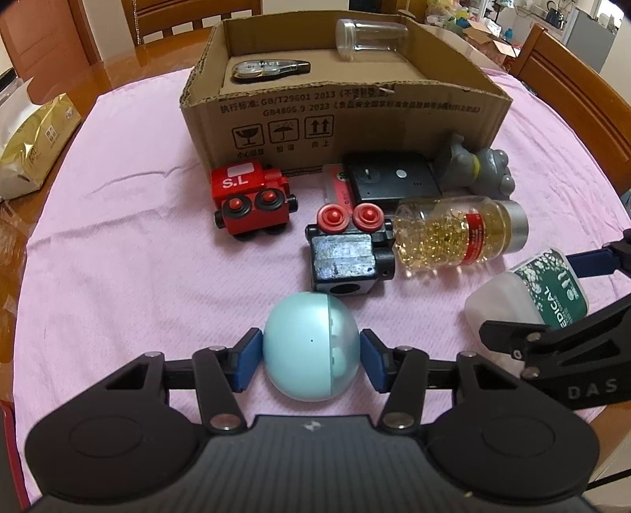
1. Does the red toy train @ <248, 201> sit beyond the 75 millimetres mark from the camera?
yes
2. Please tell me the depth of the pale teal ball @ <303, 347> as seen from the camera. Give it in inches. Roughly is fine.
5 inches
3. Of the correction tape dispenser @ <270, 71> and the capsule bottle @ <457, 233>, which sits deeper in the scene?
the correction tape dispenser
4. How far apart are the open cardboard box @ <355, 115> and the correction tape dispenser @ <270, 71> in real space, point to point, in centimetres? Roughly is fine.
15 centimetres
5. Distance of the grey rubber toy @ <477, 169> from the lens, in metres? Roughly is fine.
0.19 metres
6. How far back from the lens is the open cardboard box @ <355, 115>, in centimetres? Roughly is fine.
18 centimetres
